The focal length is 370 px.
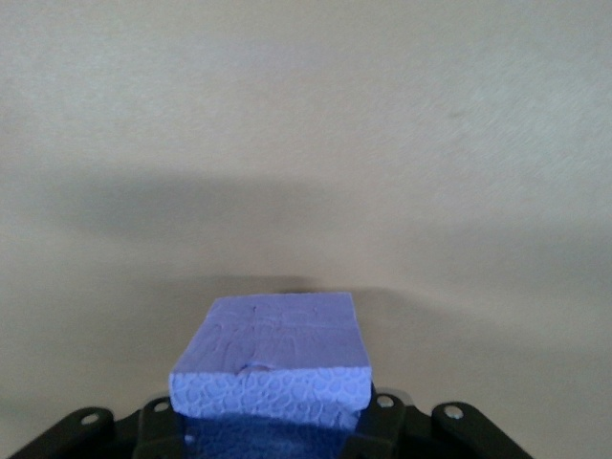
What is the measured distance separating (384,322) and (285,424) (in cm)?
10.2

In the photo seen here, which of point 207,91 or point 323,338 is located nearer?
point 323,338

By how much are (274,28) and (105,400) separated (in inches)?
9.09

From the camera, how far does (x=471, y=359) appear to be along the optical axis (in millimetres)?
196

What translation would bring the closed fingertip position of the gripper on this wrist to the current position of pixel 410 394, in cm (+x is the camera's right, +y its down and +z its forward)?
(6.7, 3.0, 3.9)

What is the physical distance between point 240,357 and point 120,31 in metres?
0.172

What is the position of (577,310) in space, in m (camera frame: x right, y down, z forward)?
(0.136, 0.040, 0.186)

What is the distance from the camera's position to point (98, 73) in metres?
0.188

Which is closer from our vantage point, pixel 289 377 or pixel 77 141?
pixel 289 377

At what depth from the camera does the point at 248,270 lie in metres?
0.199

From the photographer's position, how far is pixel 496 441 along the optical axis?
0.094 metres

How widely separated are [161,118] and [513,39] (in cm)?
17.3

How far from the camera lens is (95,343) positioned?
21.6cm

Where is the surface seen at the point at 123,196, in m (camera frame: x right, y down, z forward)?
(-0.099, -0.019, 0.198)

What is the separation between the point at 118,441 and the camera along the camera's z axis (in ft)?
0.339

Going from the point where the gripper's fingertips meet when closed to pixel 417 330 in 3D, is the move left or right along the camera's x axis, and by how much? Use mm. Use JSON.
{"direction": "right", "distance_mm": 69}

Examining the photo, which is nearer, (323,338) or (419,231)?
(323,338)

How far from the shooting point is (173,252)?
7.93 inches

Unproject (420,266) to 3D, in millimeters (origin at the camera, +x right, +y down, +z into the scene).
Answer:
(57, 18, 190)

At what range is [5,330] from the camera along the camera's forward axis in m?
0.221

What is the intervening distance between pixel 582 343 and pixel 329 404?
15.8 centimetres

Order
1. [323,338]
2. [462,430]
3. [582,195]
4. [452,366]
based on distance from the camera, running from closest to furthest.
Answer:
[462,430], [323,338], [582,195], [452,366]

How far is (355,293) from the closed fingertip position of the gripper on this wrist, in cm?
5.5

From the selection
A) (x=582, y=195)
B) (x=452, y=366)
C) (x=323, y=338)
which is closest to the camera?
(x=323, y=338)

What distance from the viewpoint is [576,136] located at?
0.172 metres

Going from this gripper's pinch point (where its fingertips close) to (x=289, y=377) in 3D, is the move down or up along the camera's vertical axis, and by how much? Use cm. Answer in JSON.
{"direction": "up", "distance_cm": 1.9}

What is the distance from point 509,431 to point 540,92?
0.177m
